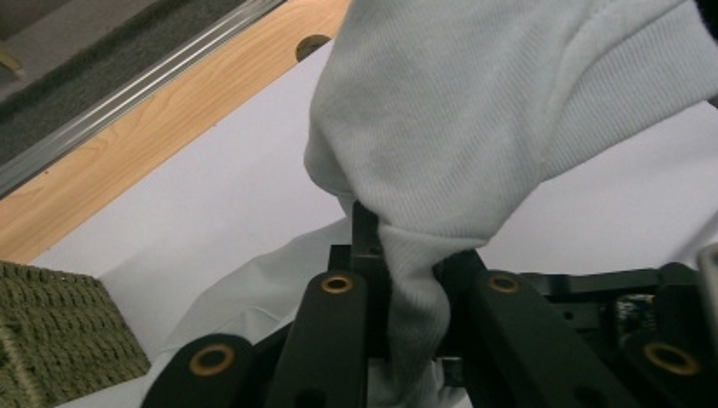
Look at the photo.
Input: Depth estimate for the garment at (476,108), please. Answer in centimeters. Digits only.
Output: 7.9
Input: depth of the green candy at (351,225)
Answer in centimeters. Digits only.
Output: no green candy in view
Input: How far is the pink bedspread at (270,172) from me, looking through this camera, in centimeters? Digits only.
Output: can't see any pink bedspread
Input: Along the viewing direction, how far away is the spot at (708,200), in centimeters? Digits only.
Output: 35.2
